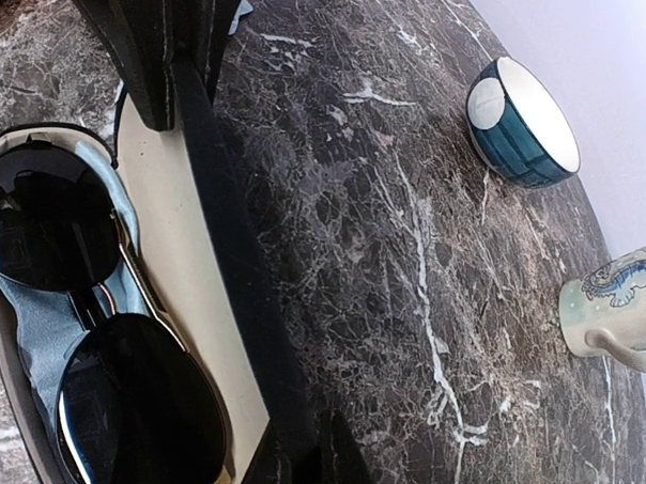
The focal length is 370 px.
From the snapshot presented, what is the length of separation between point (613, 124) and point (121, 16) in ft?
1.78

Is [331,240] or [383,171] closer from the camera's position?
[331,240]

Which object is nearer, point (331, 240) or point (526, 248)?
point (331, 240)

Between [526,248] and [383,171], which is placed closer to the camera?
[383,171]

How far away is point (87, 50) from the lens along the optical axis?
0.16m

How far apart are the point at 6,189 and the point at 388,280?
0.601 ft

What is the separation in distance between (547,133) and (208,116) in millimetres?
306

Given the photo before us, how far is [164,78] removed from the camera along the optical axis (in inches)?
3.68

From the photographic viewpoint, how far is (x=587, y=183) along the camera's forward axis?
418mm

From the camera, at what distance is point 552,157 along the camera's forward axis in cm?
22.6

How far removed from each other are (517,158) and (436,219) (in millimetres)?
82

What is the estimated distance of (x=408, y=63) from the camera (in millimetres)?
290

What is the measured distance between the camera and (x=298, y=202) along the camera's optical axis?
190 millimetres

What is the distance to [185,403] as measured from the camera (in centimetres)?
9.8

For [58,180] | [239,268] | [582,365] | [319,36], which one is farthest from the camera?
[582,365]

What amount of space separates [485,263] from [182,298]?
211 mm

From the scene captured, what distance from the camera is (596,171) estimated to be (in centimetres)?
40.5

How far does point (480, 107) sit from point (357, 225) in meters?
0.14

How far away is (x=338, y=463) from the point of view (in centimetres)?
6.7

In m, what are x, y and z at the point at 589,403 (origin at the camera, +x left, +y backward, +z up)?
(-0.260, -0.267, -0.155)

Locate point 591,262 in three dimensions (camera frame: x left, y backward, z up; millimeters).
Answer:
(-312, -346, -24)

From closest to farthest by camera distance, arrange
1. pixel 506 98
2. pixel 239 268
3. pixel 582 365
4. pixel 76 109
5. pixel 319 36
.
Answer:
pixel 239 268, pixel 76 109, pixel 506 98, pixel 319 36, pixel 582 365

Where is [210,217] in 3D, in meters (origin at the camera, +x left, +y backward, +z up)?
(0.025, -0.080, 0.006)
